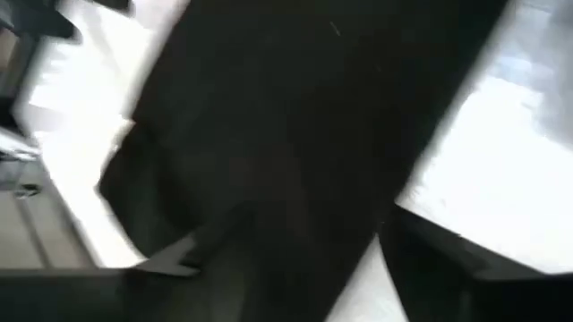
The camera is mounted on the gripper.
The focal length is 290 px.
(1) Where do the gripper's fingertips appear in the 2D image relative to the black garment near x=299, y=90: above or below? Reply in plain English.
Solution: In the 2D image, the gripper's fingertips are below the black garment near x=299, y=90.
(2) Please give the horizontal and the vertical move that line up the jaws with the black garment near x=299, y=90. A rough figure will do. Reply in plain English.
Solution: Move 0 centimeters to the left and 3 centimeters up to align with the black garment near x=299, y=90.
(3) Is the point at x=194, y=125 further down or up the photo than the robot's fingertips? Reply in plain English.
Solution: The point at x=194, y=125 is further up in the photo.
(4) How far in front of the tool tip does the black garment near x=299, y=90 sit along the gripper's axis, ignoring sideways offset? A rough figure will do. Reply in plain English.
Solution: Roughly 13 centimeters.
